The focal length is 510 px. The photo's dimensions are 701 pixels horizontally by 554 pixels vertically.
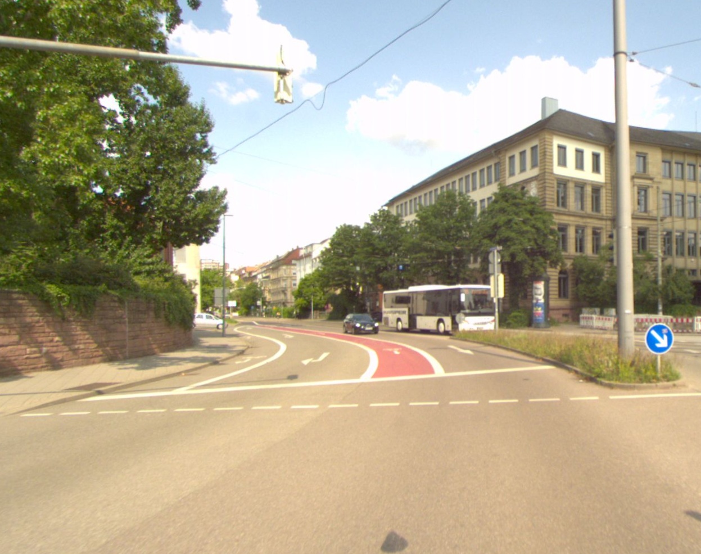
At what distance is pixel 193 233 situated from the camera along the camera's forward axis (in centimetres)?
3324

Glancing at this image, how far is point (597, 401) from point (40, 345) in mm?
15872

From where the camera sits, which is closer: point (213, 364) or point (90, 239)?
point (213, 364)

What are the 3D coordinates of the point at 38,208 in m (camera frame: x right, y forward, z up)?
(-7.77, 16.72, 1.70)

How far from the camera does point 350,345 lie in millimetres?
27838

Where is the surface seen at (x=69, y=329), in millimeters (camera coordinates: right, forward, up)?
(-8121, 18814, -1721)

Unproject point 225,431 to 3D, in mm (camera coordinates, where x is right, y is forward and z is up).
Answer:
(-1774, 8584, -2388)

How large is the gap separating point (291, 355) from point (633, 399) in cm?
1738

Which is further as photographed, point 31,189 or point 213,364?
point 213,364

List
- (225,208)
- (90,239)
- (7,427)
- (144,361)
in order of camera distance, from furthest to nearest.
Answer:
(225,208) > (90,239) > (144,361) > (7,427)

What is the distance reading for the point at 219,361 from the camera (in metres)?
21.4

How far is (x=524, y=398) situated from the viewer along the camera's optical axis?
9586 mm

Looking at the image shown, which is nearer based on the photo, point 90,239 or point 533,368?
point 533,368

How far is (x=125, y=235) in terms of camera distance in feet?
112

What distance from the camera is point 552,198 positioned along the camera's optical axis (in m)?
48.0

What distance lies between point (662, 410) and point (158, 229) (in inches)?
1296

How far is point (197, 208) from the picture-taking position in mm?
33949

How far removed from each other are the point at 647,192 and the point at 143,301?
48.6 metres

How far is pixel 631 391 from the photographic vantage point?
8.59 metres

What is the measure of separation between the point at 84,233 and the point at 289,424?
26.1 meters

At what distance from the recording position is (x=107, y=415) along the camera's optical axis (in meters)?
11.2

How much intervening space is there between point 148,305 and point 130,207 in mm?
12932

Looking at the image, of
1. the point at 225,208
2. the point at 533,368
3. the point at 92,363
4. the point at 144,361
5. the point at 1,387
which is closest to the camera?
the point at 533,368
